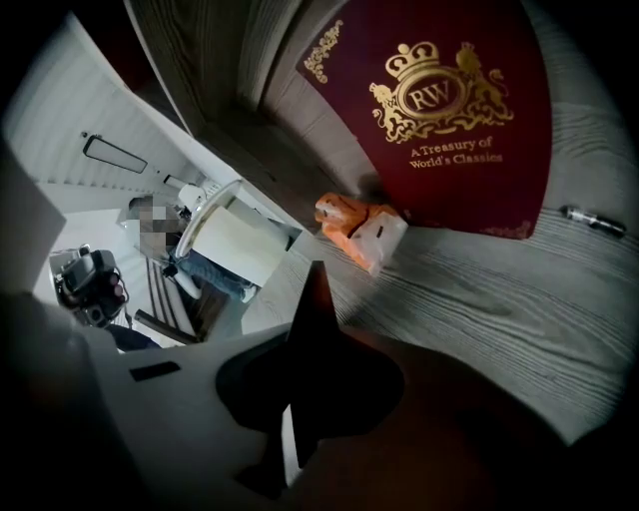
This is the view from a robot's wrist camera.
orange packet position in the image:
(358, 227)
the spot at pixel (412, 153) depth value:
105 millimeters
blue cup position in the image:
not in the image
